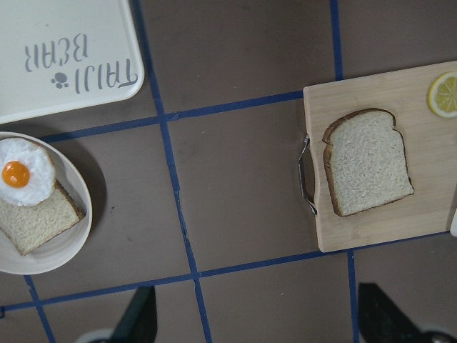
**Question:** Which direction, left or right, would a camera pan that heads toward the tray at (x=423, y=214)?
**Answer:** right

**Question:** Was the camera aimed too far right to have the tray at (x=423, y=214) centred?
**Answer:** no

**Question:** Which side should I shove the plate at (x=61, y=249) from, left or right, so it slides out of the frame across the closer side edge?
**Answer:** right

